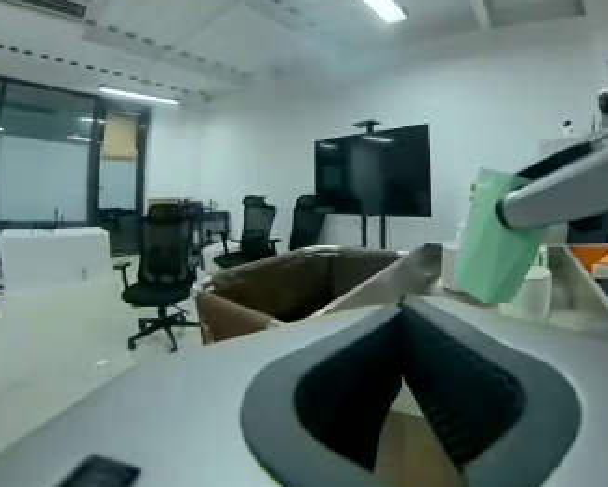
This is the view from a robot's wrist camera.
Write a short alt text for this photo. A robot's view of a white room with black office chairs, a large screen on a stand, and a robot arm by a pale green object.
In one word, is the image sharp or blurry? Blurry
Find which of the spot at pixel column 199, row 110 and the cup located at column 502, row 238 lies farther from the camera. The spot at pixel column 199, row 110
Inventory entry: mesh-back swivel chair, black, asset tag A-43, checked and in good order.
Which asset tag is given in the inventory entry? Asset tag A-43
Give an estimate of the distance between the cup located at column 502, row 238 and the spot at pixel column 493, row 125. 2.34 metres
So which is further, the spot at pixel column 383, row 105 or the spot at pixel column 478, row 90? The spot at pixel column 383, row 105
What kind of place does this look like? An office or lab room
